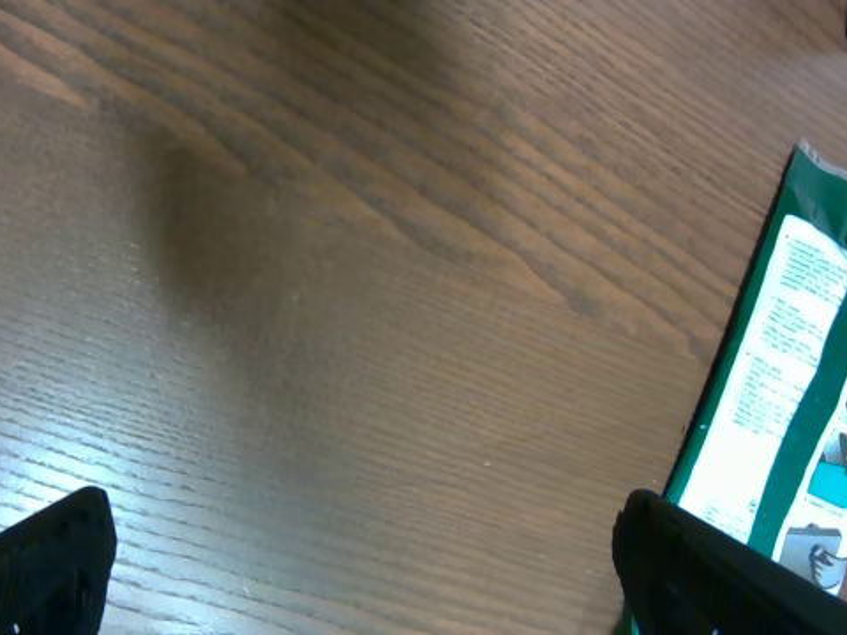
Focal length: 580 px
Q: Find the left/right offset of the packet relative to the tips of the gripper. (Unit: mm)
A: About 226 millimeters to the right.
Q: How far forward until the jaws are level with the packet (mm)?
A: Still 174 millimeters.
